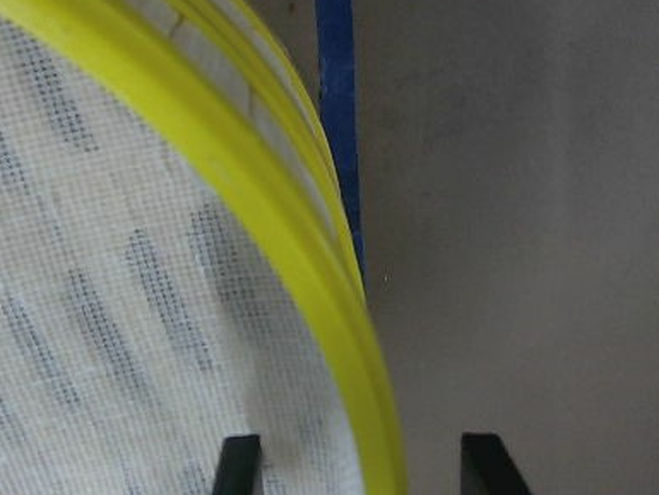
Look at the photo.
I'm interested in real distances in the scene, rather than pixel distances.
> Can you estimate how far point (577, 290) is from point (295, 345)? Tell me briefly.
~5.5in
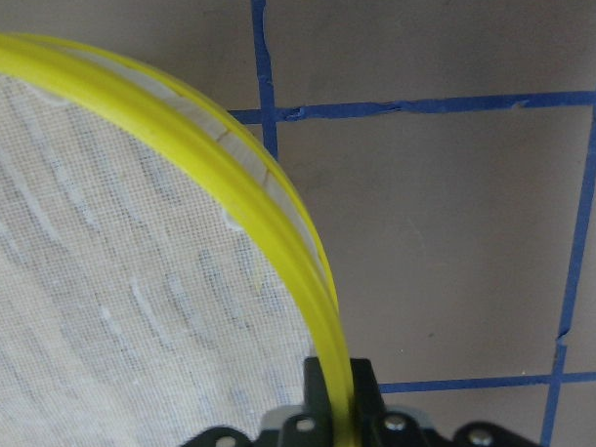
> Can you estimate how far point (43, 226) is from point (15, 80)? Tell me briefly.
~1.8in
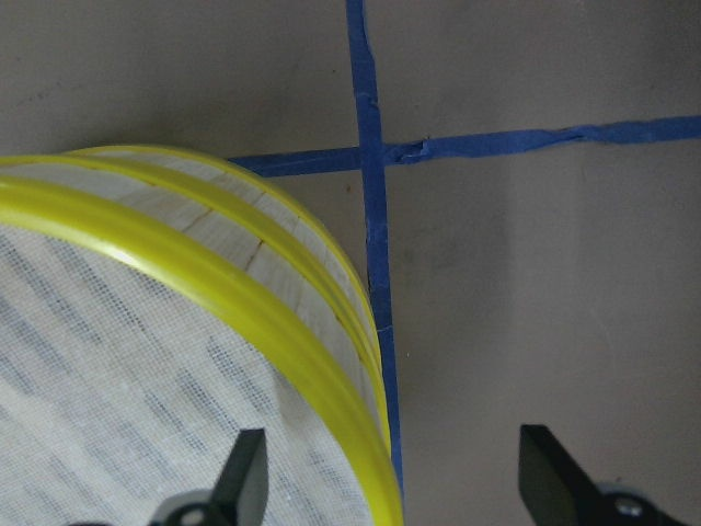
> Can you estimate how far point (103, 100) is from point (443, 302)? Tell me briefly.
~7.0in
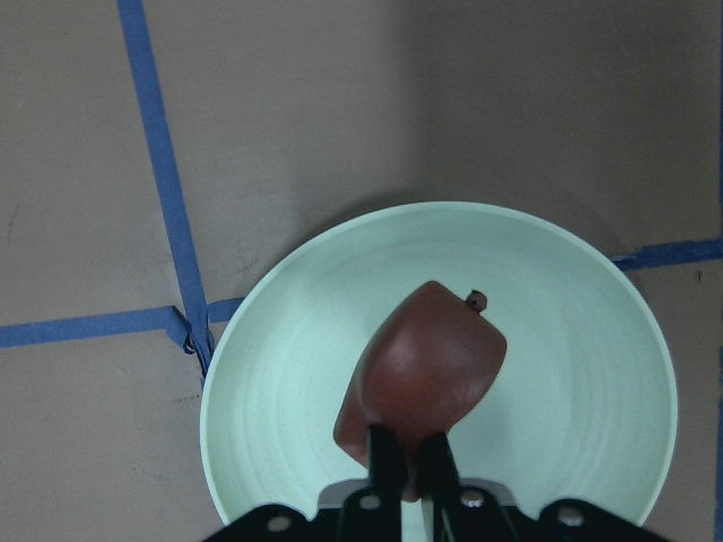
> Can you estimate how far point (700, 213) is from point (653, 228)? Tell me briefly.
~0.9in
